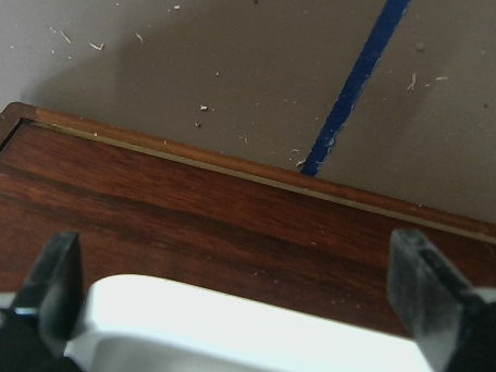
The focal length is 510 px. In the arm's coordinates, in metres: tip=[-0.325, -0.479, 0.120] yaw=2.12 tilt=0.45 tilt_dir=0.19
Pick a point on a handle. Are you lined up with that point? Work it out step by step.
Handle: pixel (246, 331)
Where the gripper would land: (266, 47)
Offset right in the picture ≈ 0.006 m (as if seen from straight overhead; perspective puts the point's pixel left of the landing spot)
Offset up in the picture ≈ -0.015 m
Picture right, in the arm's axes = (cos(yaw), sin(yaw)) = (cos(2.12), sin(2.12)) = (-0.522, 0.853)
Picture up, in the arm's axes = (-sin(yaw), cos(yaw)) = (-0.853, -0.522)
Move = offset right × picture right + offset up × picture up = 0.006 × (-0.522, 0.853) + (-0.015) × (-0.853, -0.522) = (0.010, 0.013) m
Goal = tip + move = (-0.325, -0.479) + (0.010, 0.013) = (-0.315, -0.466) m
Length of the move = √(0.010² + 0.013²) = 0.016 m
Lined up (within 0.02 m)? 0.016 < 0.02, so yes
